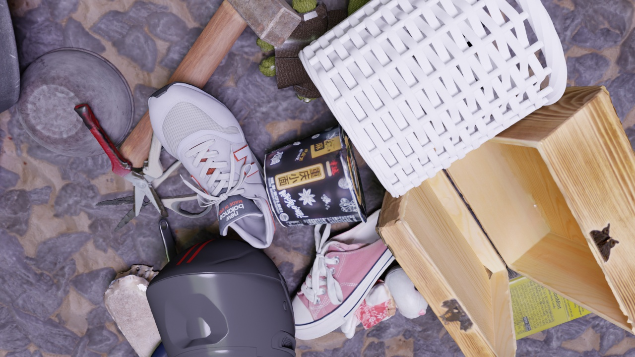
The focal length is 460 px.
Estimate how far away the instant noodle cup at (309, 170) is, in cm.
60.3
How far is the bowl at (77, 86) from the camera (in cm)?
57.8
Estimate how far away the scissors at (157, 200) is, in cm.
64.9
